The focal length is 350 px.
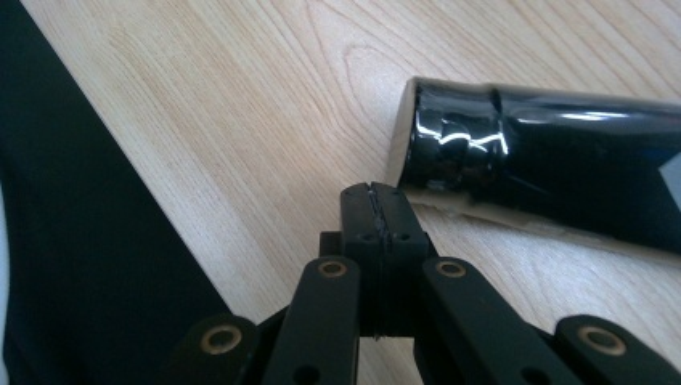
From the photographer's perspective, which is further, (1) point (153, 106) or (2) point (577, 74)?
(1) point (153, 106)

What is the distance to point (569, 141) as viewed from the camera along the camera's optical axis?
3.79 inches

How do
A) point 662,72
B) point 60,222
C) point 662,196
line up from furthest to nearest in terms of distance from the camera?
point 60,222 > point 662,72 > point 662,196

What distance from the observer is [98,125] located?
0.498 ft

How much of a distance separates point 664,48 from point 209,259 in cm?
18.5

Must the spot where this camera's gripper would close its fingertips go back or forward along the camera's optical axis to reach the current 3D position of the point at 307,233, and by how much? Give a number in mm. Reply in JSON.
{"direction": "forward", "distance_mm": 22}

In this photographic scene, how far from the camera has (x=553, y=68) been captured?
12.8 centimetres

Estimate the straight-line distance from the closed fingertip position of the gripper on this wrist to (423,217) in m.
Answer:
0.03

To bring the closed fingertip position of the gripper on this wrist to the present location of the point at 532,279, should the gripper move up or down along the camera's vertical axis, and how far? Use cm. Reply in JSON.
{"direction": "down", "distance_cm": 2.3}

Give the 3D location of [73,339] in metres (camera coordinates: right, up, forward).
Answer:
(-0.114, -0.063, 0.148)

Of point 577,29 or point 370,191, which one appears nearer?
point 370,191

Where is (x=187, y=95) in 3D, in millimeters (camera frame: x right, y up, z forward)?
(-64, 41, 145)

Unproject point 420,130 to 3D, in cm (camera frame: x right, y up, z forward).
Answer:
(2.2, 1.7, 9.5)

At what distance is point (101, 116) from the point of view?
0.15 m

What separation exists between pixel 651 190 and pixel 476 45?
0.07 m

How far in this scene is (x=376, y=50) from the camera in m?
0.14

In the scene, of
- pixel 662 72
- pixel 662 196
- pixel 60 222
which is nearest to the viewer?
pixel 662 196

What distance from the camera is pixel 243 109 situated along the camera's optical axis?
142 millimetres

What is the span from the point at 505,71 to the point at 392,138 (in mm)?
49

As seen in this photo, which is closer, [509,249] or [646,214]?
[646,214]

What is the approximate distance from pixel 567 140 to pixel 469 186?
0.096 feet

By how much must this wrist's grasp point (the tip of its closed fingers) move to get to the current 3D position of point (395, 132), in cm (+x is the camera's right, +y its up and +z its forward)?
(1.1, 3.0, 1.1)

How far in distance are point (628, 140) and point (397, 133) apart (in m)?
0.07

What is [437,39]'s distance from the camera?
134 millimetres

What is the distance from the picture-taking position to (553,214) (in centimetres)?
10.3

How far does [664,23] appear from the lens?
0.12 metres

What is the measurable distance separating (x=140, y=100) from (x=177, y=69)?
0.02 meters
